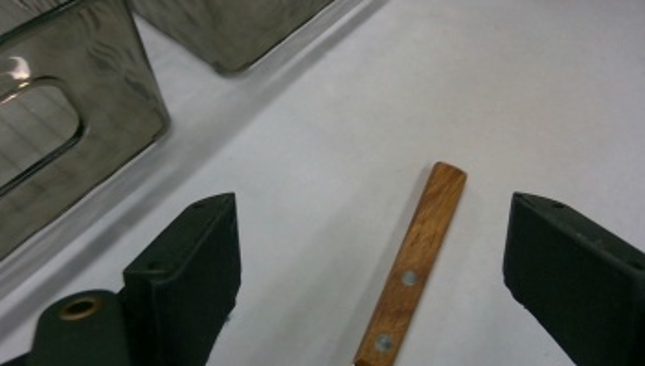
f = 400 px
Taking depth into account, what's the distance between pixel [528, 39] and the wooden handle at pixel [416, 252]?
around 6.8 inches
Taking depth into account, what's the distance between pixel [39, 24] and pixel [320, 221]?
around 4.5 inches
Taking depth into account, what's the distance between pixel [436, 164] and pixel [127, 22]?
around 5.3 inches
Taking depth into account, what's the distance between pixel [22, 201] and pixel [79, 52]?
around 2.3 inches
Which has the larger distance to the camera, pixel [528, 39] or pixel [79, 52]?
pixel [528, 39]
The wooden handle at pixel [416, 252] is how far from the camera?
around 6.3 inches
